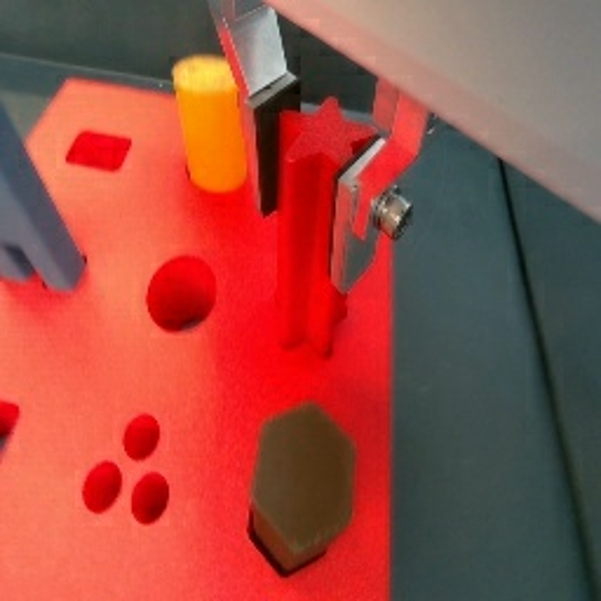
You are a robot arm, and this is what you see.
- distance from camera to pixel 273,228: 20.4 centimetres.
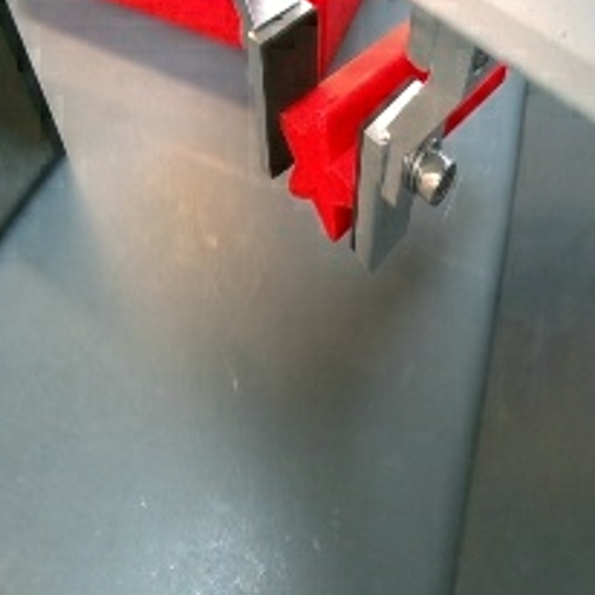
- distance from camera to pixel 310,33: 13.1 centimetres.
